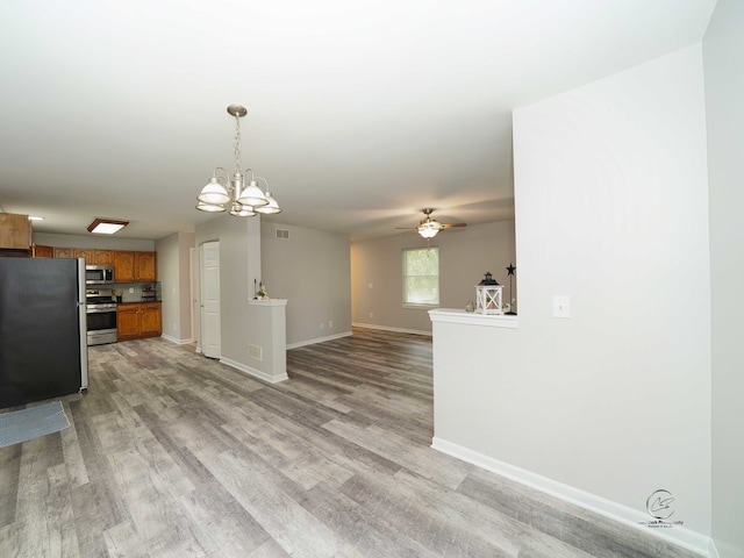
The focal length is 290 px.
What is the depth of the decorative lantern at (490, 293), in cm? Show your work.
Edges: (489, 271), (489, 314)
Physical size ~ 32.5 cm
Apparent size = 314 - 271 = 43 px
Depth = focal length * physical size / apparent size = 290 * 32.5 / 43 = 219.2 cm
